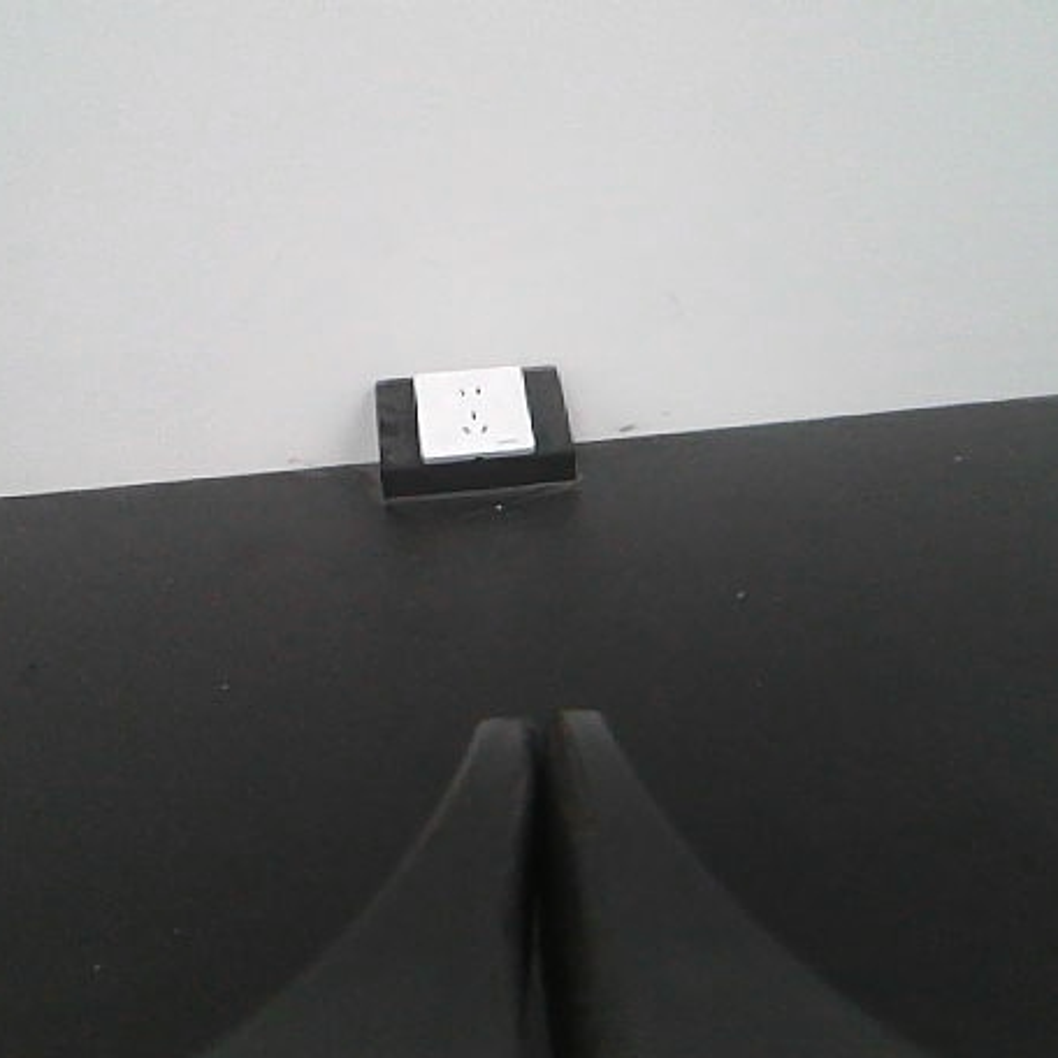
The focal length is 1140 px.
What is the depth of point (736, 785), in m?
0.488
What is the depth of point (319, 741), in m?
0.542
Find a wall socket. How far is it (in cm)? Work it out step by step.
Pixel: (476, 428)
Opposite edges: (418, 419), (527, 409)
Apparent size = √((527 − 418)² + (419 − 409)²) = 109 px
True size ≈ 8.2 cm
Distance from the camera = focal length × true size / apparent size = 1140 × 8.2 / 109 = 85.8 cm
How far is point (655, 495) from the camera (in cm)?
80.9
